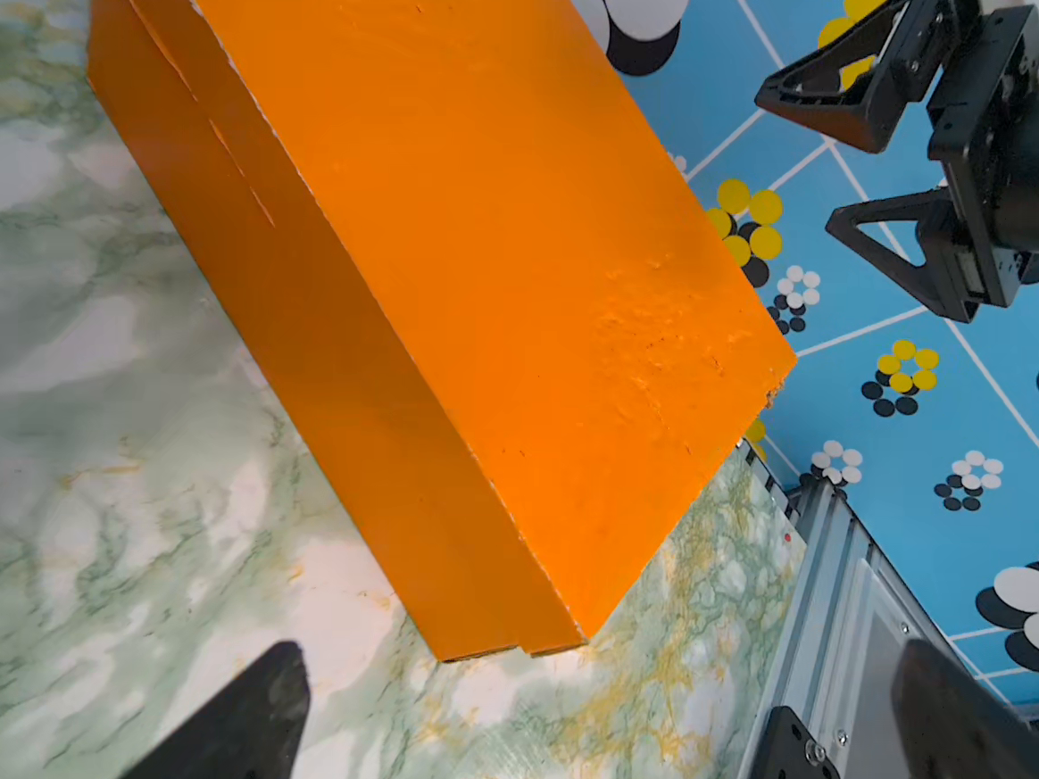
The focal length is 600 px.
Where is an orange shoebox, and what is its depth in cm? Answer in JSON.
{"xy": [492, 304], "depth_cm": 26.2}
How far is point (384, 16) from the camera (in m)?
0.290
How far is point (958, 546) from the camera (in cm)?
55.2
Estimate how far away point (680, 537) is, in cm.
43.7
